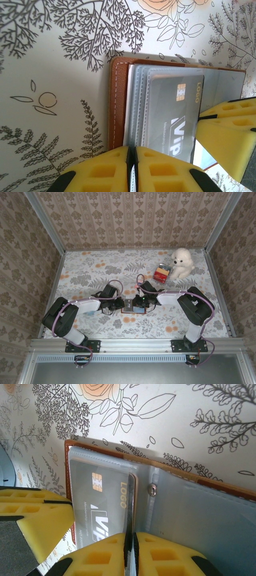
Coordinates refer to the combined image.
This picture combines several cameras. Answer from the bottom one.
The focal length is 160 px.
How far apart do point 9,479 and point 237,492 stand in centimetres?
28.5

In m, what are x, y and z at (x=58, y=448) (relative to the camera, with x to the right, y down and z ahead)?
(-0.063, -0.028, 0.140)

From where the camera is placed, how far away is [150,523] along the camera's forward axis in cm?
8.6

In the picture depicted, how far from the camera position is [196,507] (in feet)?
0.218

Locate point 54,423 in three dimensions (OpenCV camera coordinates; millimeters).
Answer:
(-64, -49, 133)

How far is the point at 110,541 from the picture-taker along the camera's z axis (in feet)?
0.255

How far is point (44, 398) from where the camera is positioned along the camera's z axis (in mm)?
133

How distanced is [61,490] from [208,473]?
0.135 meters

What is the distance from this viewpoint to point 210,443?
63 millimetres

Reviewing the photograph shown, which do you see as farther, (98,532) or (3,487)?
(3,487)

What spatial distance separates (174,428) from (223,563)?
0.062 metres

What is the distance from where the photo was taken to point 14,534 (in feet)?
0.306

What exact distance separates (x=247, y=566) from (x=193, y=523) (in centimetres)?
2.4

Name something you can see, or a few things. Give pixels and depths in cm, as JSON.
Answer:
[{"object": "credit card", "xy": [100, 500], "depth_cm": 9.9}]

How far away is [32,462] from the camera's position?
18.6 centimetres

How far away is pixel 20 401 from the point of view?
0.166m

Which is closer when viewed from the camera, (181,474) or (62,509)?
(181,474)

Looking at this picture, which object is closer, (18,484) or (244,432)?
(244,432)
